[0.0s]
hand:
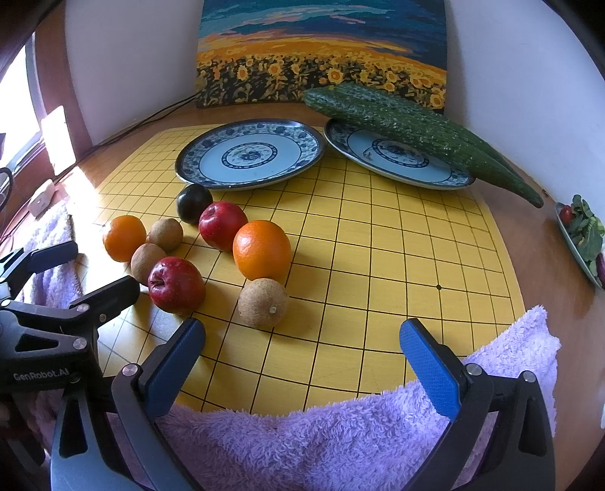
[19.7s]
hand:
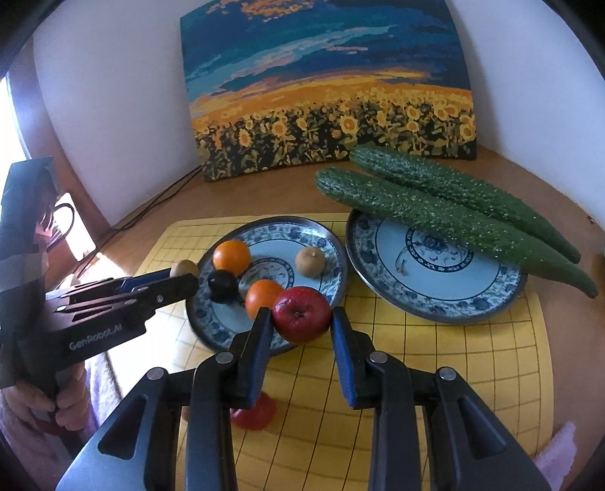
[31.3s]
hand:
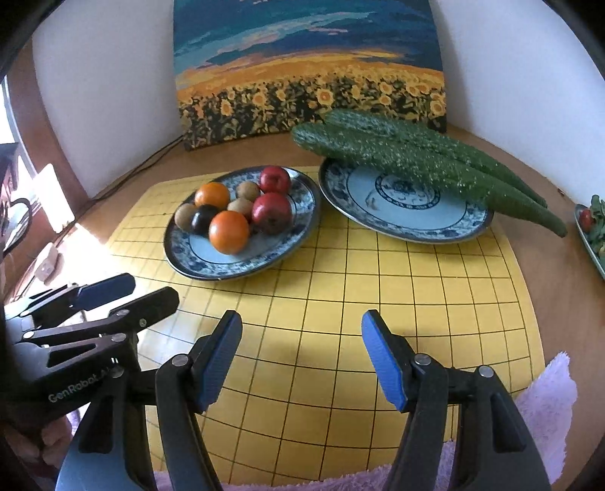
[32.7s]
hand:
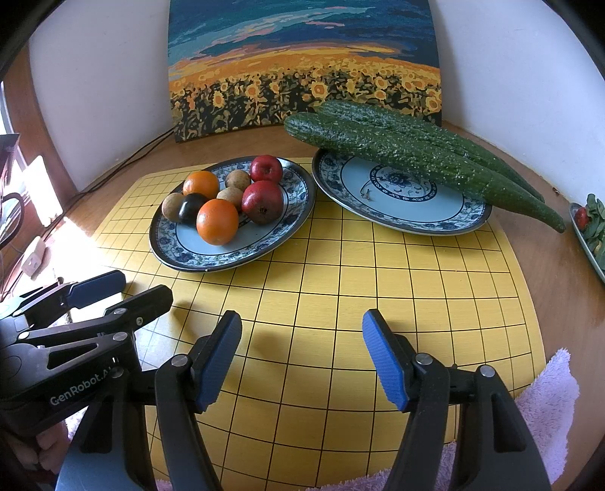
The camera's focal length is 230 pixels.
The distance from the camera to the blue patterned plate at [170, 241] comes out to 171 mm.
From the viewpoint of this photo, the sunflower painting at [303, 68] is 287 mm away.
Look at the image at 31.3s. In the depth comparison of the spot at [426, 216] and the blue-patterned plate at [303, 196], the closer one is the spot at [426, 216].
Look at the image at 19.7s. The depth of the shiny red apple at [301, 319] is 104 mm.
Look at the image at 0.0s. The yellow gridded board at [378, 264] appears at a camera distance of 139 mm.
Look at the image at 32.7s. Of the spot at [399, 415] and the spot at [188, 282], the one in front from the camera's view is the spot at [399, 415].
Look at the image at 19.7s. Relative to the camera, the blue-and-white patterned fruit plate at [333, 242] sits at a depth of 201 mm.
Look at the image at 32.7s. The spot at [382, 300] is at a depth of 132 mm.
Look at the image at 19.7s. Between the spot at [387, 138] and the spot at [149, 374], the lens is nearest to the spot at [149, 374].
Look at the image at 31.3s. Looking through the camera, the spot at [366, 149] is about 186 mm away.
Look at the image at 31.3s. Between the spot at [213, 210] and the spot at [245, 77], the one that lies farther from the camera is the spot at [245, 77].
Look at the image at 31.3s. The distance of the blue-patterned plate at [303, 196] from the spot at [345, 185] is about 43 mm.
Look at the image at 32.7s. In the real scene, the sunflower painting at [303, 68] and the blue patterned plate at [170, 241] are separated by 330 mm, point to point.
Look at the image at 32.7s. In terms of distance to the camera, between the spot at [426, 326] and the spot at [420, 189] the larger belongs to the spot at [420, 189].
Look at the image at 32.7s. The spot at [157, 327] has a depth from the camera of 129 mm.
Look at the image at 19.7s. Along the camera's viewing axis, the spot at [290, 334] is 105 mm out.
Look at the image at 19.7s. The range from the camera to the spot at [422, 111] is 272 mm.
